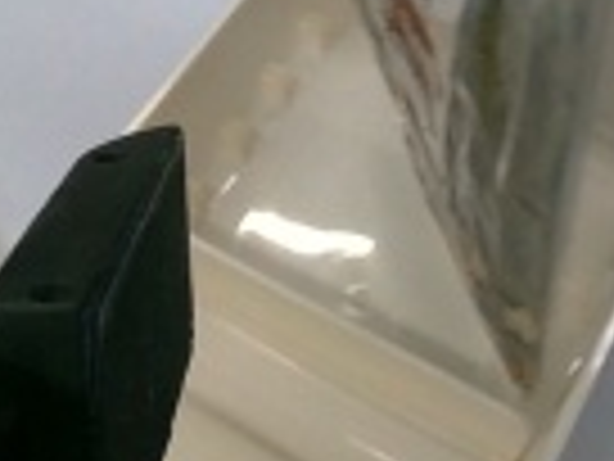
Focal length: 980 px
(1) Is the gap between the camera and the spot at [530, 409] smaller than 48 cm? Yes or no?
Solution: Yes
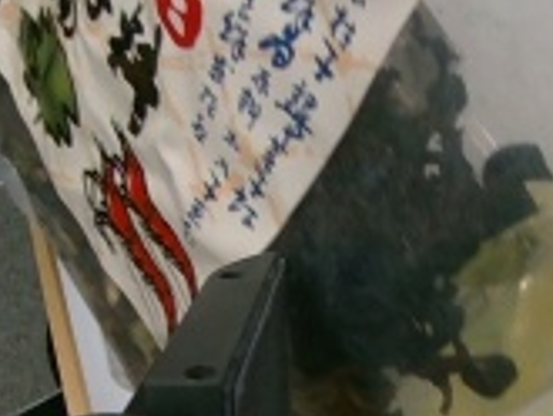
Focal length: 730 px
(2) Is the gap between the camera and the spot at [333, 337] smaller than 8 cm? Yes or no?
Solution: No
